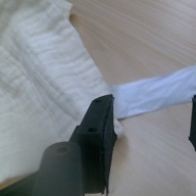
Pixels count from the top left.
Operator: At what distance from the camera does the spot at pixel (71,109) appear in inches?
Robot: approximately 7.7 inches
Operator: How far do you reckon the cloth seen at (19,68) is from the white label seen at (167,92) in inches?
Robot: approximately 6.1 inches
Operator: The white label seen at (167,92) closer than the cloth seen at (19,68)? Write 1 for yes and 0 for no.
Robot: 1
Operator: So how far away from us is the spot at pixel (31,95) in this picture in inches?
Robot: approximately 8.9 inches
Operator: Checking: how far is the spot at pixel (104,133) from my camera right now in inches?
Robot: approximately 2.9 inches
Operator: Find out if the spot at pixel (18,154) is farther than 10 inches from the camera
Write 1 for yes and 0 for no.
Robot: 0
Operator: What's the camera's distance to the spot at pixel (35,140) in inches?
Robot: approximately 7.9 inches
